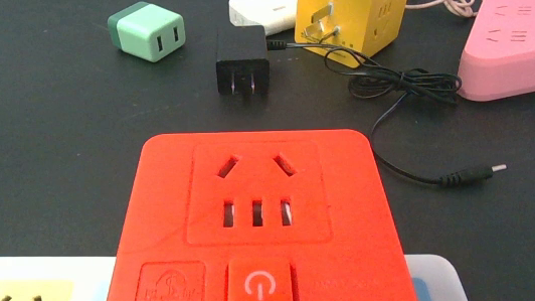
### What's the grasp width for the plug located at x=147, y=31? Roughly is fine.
0.06 m

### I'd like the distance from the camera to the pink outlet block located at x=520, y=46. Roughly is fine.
0.24 m

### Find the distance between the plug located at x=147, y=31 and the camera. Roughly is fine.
0.28 m

